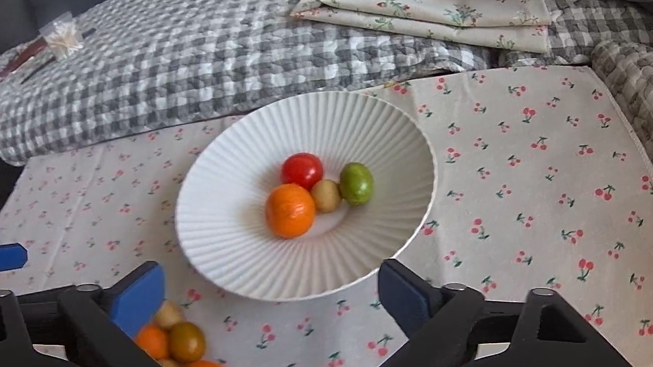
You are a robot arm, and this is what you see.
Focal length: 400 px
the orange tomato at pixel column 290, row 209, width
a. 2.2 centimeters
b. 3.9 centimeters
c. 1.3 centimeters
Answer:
b. 3.9 centimeters
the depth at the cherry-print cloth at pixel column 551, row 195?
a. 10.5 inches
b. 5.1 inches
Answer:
a. 10.5 inches
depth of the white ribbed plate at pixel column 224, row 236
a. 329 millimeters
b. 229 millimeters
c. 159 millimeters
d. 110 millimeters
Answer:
a. 329 millimeters
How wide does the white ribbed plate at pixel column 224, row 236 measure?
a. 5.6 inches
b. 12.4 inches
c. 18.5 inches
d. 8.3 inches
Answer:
d. 8.3 inches
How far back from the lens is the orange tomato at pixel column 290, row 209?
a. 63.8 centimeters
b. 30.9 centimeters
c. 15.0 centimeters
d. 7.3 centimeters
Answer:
b. 30.9 centimeters
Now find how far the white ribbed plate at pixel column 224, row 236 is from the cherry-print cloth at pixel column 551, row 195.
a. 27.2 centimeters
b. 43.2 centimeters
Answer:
a. 27.2 centimeters
